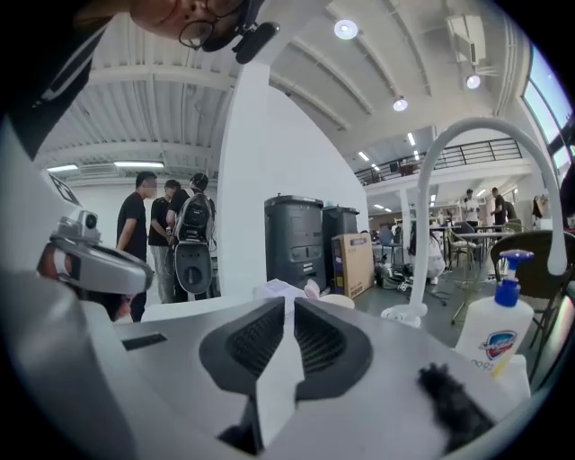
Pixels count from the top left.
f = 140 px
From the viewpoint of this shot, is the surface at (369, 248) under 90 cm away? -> No
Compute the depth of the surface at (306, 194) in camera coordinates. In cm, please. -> 185.6
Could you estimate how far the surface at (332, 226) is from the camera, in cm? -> 159.1
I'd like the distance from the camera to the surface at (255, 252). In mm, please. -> 716
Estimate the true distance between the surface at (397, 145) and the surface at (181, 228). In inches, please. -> 325.7
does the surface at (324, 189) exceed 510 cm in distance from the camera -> No
